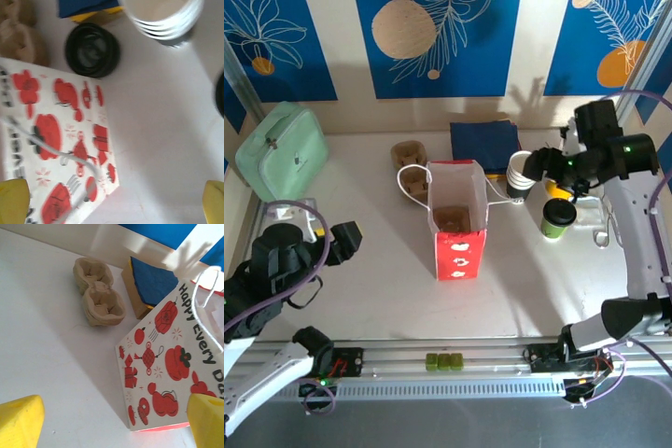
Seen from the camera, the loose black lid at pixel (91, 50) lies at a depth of 38.4 cm.
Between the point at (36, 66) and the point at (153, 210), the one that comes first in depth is the point at (36, 66).
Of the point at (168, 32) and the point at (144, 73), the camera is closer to the point at (168, 32).
